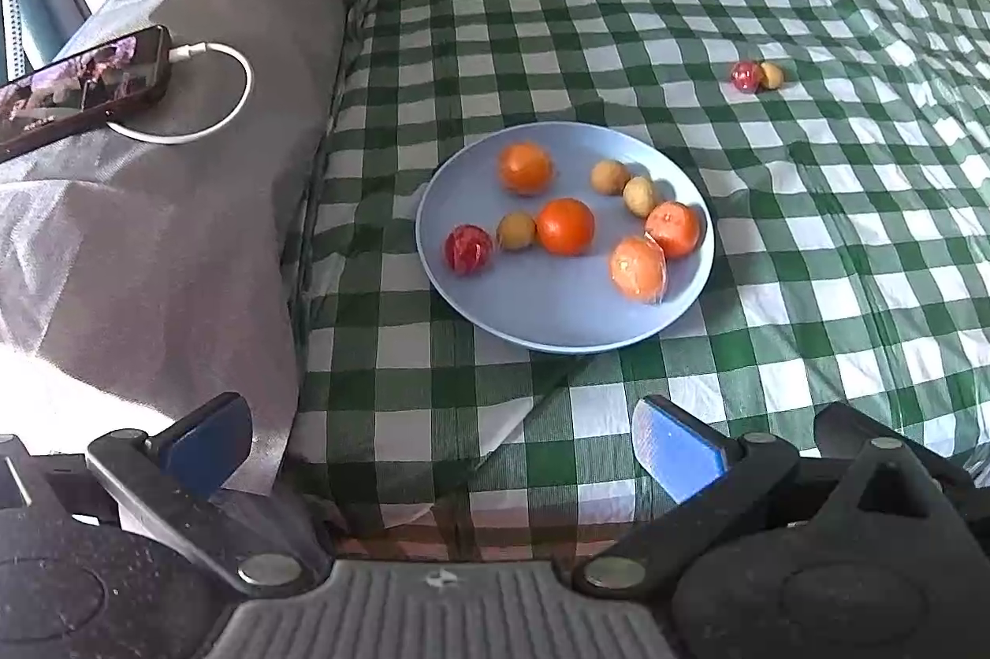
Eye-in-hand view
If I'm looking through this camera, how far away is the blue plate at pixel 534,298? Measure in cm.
From where the picture was taken, the blue plate at pixel 534,298 is about 36.3 centimeters away.
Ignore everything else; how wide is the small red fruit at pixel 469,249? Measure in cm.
The small red fruit at pixel 469,249 is roughly 3.2 centimeters across.
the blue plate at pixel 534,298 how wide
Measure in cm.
The blue plate at pixel 534,298 is roughly 19.6 centimeters across.
